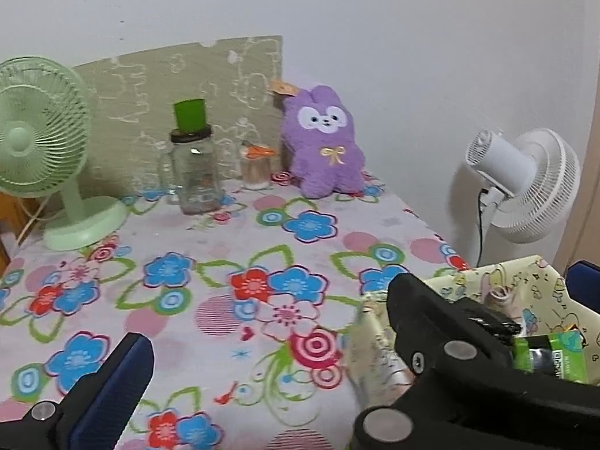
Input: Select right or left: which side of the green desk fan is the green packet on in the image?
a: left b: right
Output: b
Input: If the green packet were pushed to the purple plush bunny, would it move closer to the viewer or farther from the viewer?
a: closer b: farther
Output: b
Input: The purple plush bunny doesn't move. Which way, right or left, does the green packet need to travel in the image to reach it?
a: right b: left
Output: b
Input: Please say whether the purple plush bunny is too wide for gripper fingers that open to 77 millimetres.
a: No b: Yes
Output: b
